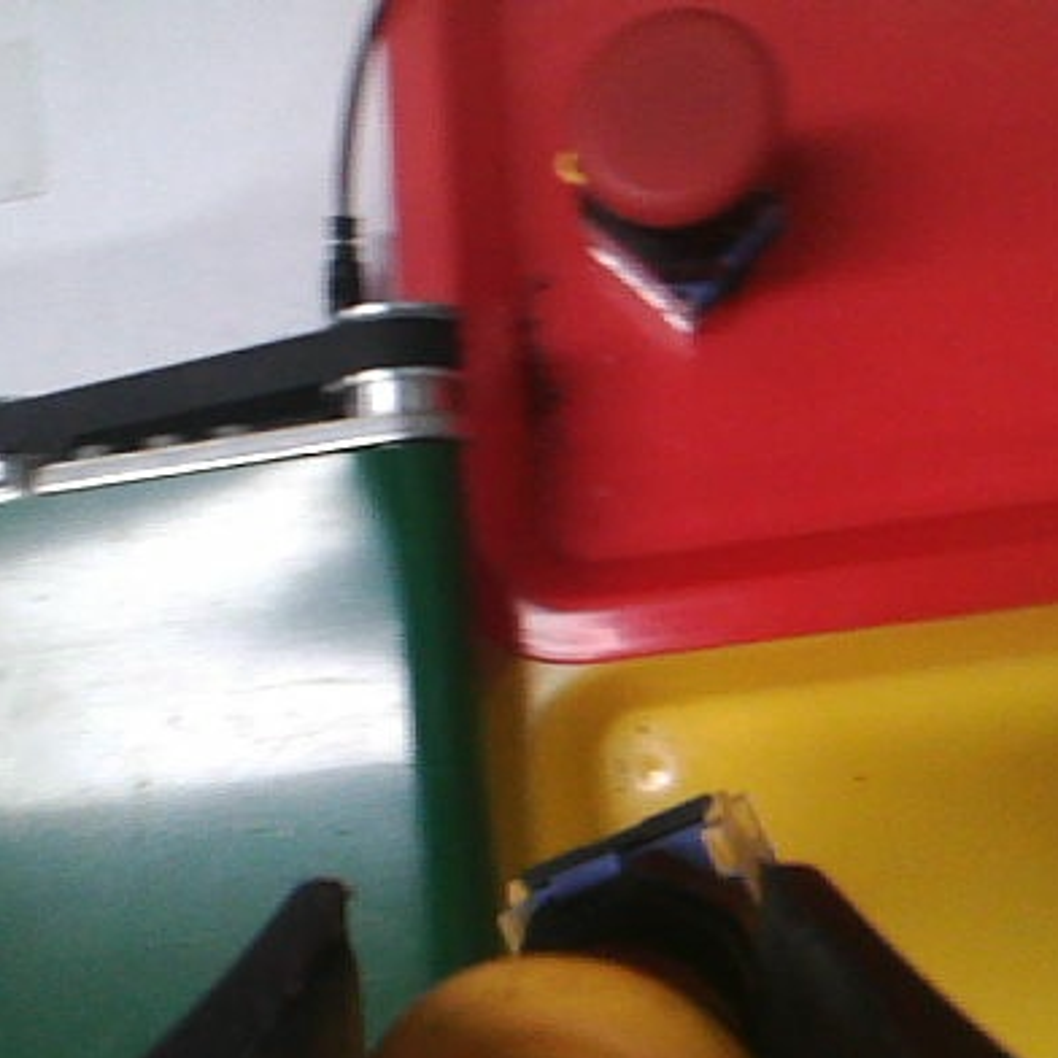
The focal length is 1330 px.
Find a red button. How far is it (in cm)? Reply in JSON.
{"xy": [678, 95], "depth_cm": 23.7}
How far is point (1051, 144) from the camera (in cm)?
30.1
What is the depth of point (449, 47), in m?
0.288
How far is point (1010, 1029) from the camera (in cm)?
29.2
